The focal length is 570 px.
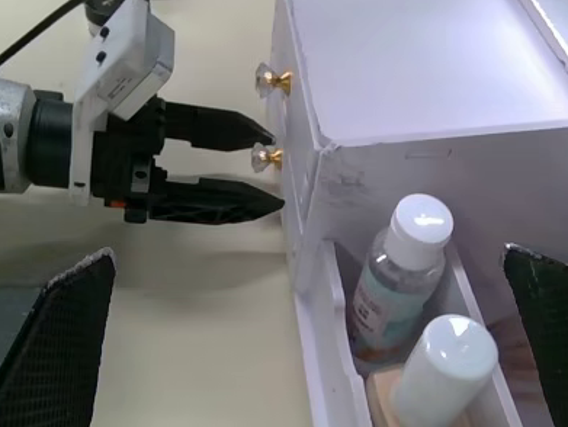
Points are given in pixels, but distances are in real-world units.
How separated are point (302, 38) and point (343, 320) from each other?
12.5cm

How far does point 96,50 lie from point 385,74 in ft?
0.430

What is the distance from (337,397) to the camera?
233 mm

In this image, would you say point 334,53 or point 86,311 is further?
point 334,53

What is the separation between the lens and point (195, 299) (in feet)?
0.975

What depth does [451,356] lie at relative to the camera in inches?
6.84

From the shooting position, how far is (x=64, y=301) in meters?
0.077

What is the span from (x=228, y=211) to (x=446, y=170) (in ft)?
0.383

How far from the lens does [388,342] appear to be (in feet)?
0.804

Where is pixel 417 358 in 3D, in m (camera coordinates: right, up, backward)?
(0.042, -0.045, -0.181)

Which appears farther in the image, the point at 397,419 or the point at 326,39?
the point at 326,39

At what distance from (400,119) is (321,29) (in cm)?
6.7

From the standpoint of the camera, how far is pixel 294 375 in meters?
0.275

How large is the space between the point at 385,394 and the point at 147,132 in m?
0.160

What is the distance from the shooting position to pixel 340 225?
10.01 inches

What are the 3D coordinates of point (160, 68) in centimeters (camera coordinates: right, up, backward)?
(-5.3, 6.2, -24.5)

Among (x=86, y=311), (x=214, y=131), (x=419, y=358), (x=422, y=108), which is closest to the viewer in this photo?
(x=86, y=311)

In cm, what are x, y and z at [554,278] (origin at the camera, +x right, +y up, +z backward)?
(4.2, -1.0, -9.0)

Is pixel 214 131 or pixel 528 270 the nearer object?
pixel 528 270

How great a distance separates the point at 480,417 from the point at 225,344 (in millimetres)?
134

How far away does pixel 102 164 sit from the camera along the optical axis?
10.72 inches

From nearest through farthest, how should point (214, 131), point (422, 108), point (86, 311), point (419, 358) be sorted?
point (86, 311)
point (419, 358)
point (422, 108)
point (214, 131)

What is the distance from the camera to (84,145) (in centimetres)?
26.5
